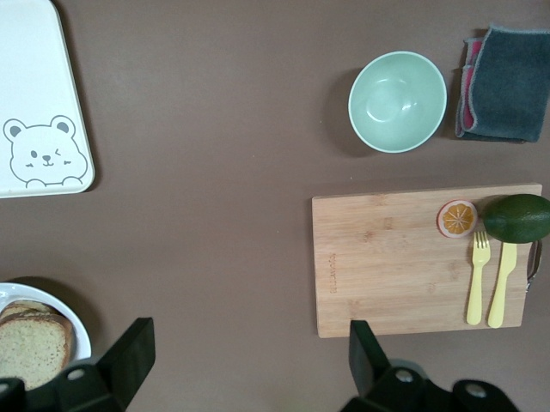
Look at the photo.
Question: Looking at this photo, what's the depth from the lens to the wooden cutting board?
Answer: 51.2 cm

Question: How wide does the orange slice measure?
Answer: 5.8 cm

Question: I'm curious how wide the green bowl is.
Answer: 11.7 cm

